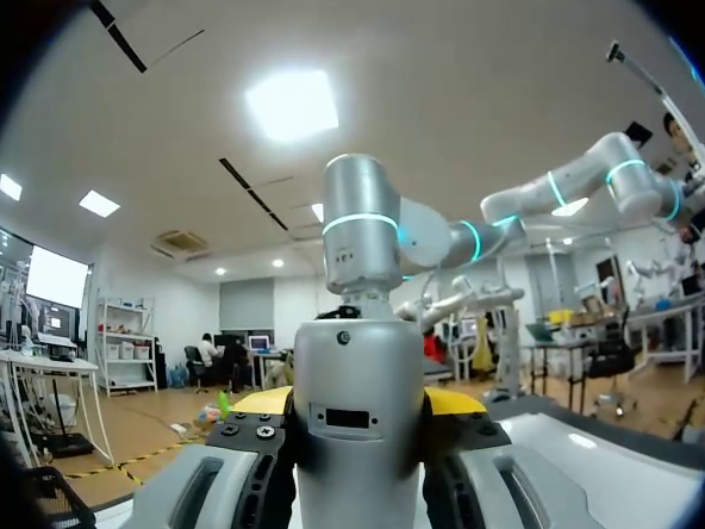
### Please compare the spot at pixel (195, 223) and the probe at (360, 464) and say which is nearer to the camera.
The probe at (360, 464).

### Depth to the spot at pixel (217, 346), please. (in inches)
Roughly 177.1 inches.

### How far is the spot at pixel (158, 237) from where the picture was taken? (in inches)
Roughly 128.8 inches.

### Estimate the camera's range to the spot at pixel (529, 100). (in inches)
Roughly 56.1 inches.

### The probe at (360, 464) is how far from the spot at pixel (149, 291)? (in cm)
Roughly 534.1 centimeters.

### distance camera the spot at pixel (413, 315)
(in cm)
Roughly 146.8 centimeters.

